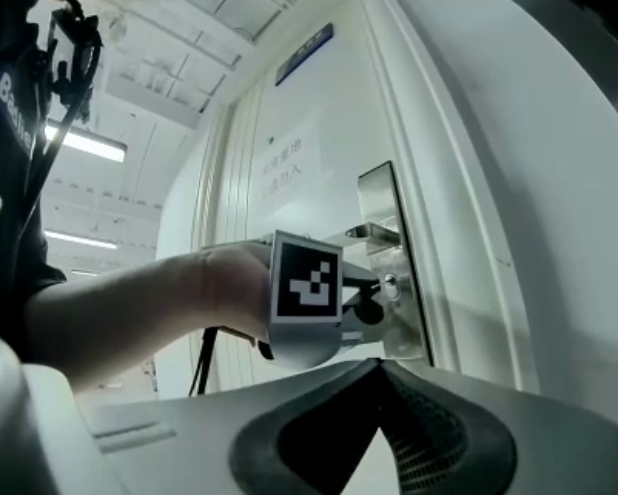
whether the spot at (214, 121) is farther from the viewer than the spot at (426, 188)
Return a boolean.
true
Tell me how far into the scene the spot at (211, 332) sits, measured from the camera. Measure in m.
0.191 m
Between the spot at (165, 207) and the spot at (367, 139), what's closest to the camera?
the spot at (367, 139)
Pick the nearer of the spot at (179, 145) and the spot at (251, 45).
the spot at (251, 45)
